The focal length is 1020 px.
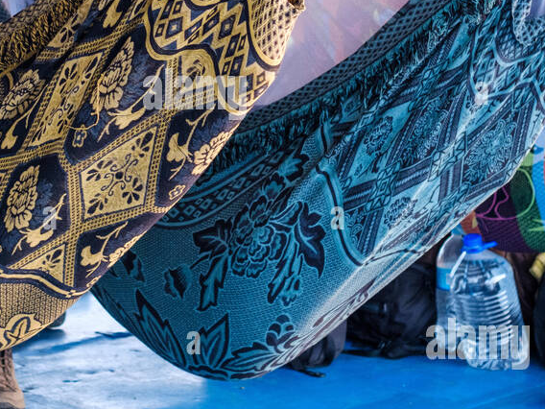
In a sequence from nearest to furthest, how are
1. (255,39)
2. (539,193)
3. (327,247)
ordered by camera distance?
(255,39)
(327,247)
(539,193)

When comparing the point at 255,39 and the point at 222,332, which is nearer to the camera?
the point at 255,39

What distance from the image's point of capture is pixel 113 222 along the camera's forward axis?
1330 mm

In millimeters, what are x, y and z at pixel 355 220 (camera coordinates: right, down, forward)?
(126, 23, 1578)

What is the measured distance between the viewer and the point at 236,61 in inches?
49.0

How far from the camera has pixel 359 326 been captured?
10.5 ft

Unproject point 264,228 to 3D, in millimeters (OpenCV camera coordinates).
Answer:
(-13, 36, 1586)

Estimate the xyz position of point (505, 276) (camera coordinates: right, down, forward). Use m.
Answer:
(0.69, 0.21, 3.14)

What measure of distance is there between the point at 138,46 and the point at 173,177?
174mm

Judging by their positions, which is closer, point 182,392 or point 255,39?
point 255,39

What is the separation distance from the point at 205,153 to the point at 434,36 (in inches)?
23.1

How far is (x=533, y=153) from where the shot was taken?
2481 mm

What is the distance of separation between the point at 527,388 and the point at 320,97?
1.45m

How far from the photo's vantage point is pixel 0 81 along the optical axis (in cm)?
144

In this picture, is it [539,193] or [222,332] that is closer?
[222,332]

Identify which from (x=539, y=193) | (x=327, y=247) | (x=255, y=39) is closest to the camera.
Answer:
(x=255, y=39)

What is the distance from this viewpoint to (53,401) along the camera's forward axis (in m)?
2.68

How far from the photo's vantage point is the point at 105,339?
3276 millimetres

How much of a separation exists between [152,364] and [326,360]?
1.68 feet

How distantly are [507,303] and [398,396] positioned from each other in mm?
556

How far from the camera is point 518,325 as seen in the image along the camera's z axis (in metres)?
3.12

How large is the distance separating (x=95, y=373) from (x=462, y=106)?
5.39 feet

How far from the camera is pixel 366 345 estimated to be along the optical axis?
318 cm
